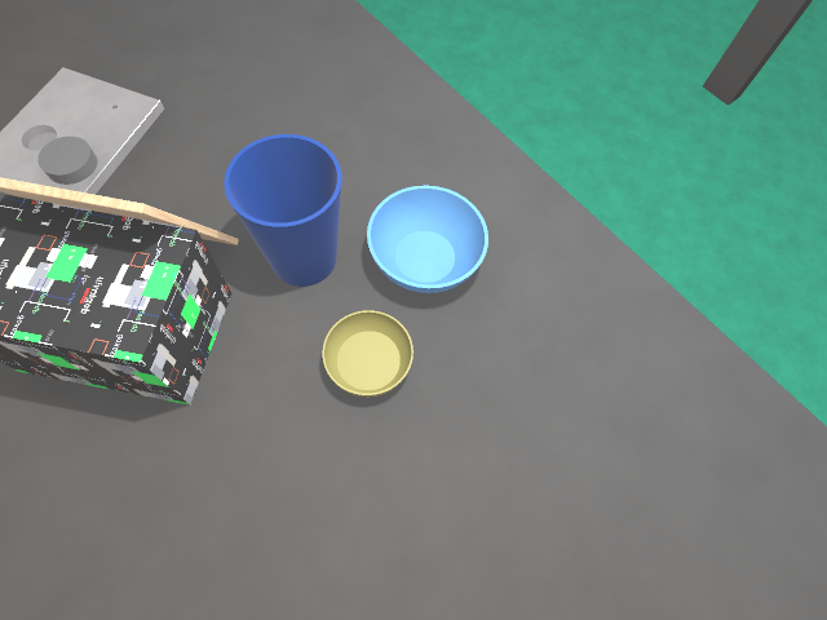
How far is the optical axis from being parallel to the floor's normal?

26 degrees

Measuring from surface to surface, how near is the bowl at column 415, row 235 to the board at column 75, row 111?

24.4 centimetres

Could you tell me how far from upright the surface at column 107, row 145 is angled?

90 degrees

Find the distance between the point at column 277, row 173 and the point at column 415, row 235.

12.8 centimetres

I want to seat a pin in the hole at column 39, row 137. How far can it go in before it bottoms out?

0.9 centimetres

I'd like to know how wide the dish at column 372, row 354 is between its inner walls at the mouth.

6.4 centimetres

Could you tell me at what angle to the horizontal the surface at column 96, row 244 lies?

0 degrees

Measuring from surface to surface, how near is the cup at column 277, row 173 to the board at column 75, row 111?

16.6 centimetres

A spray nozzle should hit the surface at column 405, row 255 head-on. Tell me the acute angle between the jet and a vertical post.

0 degrees

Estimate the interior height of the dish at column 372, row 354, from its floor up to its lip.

1.8 centimetres

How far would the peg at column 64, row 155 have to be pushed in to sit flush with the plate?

1.3 centimetres

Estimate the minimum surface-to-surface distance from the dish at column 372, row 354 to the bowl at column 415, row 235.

2.5 centimetres

